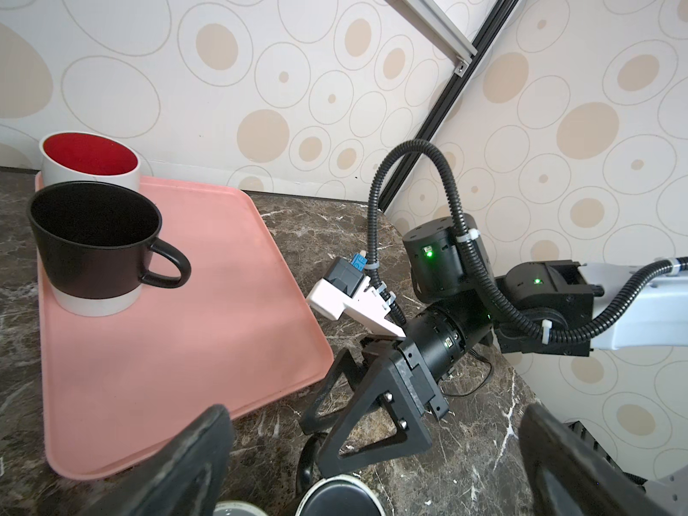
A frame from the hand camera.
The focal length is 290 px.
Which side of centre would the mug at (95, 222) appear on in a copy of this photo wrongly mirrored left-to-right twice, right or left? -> left
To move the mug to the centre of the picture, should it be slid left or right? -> right
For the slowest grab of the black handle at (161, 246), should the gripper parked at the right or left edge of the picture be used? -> right
